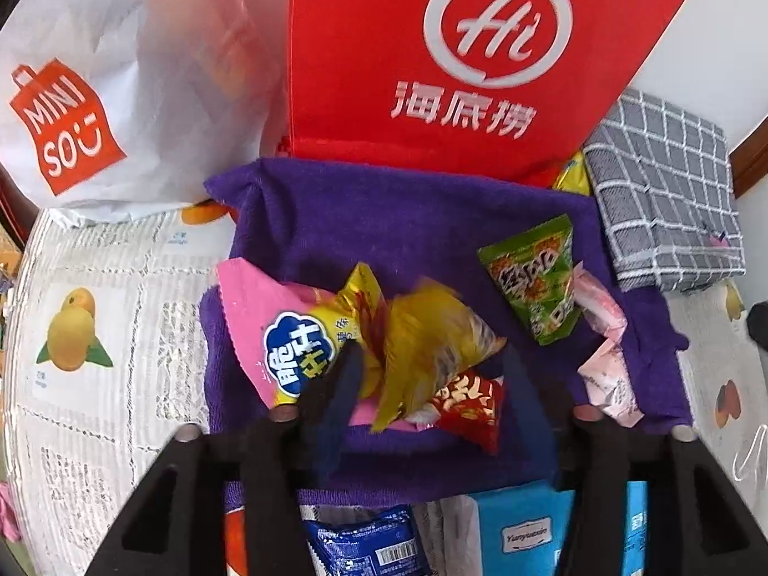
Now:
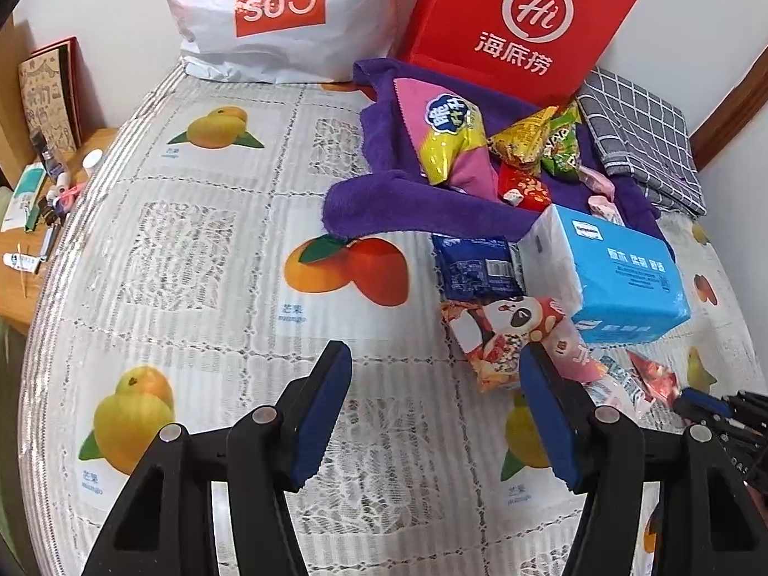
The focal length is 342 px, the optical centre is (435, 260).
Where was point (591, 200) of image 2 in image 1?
[585, 367]
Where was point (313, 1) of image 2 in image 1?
[98, 132]
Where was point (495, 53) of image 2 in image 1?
[429, 116]
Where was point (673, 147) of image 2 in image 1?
[712, 186]
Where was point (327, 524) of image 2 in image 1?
out of view
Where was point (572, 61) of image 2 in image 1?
[574, 104]
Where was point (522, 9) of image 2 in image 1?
[466, 29]
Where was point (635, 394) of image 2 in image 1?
out of view
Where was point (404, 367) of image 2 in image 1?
out of view
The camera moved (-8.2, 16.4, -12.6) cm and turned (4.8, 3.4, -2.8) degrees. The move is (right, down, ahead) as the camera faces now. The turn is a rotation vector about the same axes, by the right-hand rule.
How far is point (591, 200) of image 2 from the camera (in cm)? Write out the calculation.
Same point in image 1: (585, 367)
Lens distortion: too large to triangulate
Depth by eye ≈ 33.8 cm
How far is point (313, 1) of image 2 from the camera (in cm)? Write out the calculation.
Same point in image 1: (98, 132)
Lens distortion: too large to triangulate
Depth by eye ≈ 22.9 cm
